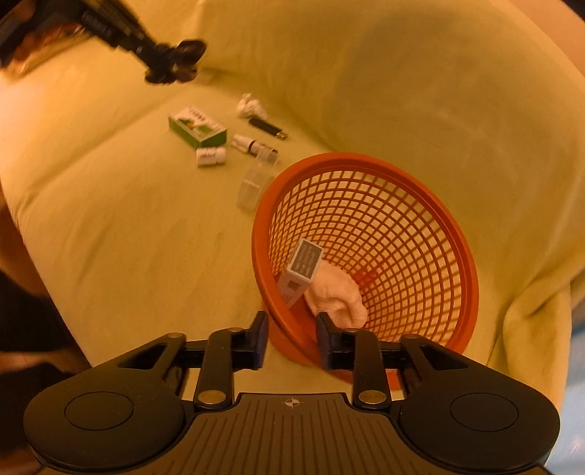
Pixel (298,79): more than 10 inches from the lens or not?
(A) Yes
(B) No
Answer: A
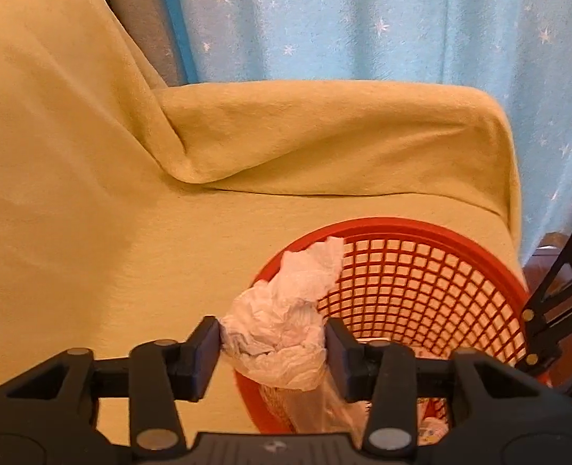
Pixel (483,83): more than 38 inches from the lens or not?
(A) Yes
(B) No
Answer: B
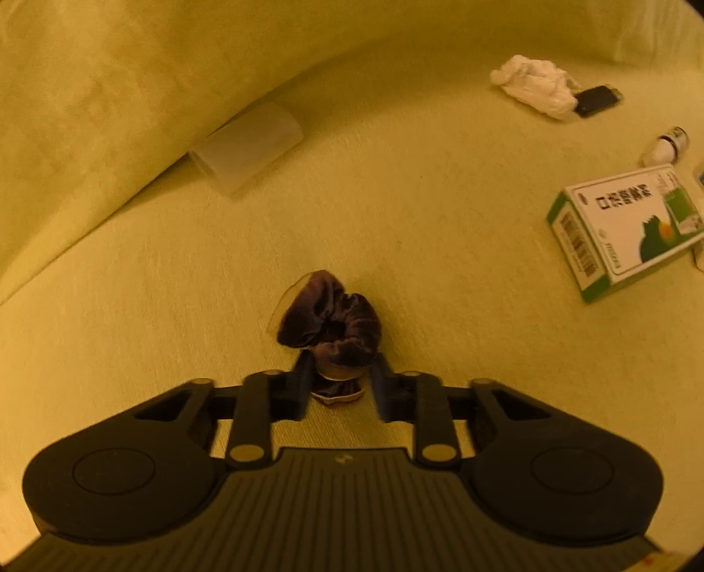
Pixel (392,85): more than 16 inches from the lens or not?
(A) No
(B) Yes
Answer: A
